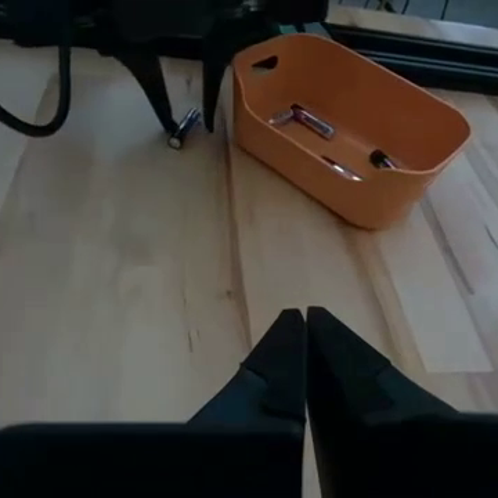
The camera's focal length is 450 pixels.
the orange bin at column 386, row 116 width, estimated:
15.4 cm
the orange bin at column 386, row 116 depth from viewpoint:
33.8 cm
